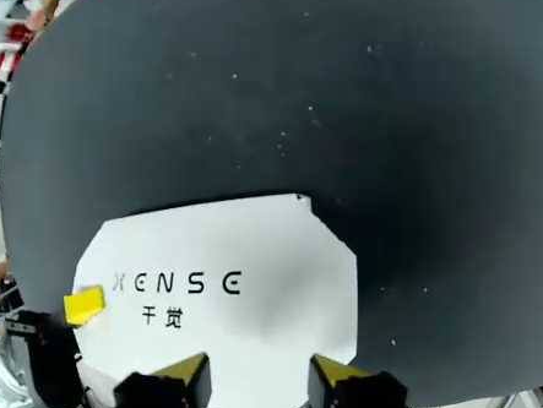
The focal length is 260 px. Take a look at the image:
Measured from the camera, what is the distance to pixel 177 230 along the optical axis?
19.6 cm

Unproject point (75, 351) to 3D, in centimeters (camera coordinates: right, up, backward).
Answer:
(-22.6, -15.4, -19.2)

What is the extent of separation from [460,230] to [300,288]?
0.148 m

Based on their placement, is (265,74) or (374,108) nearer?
(374,108)

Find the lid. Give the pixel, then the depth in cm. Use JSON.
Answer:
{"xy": [240, 313], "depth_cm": 15.3}

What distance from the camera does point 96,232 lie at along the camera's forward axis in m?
0.278

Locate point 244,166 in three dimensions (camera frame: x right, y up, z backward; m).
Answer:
(-0.023, 0.033, -0.219)

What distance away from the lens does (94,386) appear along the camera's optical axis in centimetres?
159.7

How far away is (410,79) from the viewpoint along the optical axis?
17.6 cm

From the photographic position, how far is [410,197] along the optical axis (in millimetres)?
185

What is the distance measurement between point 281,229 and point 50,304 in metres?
0.509

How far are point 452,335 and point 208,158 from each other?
11.23 inches

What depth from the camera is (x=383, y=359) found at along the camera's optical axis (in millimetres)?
197

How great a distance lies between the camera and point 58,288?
0.326 metres

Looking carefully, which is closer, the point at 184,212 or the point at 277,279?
the point at 277,279

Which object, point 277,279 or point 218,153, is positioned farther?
point 218,153

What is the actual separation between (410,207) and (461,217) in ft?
0.164

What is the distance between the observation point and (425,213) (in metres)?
0.182
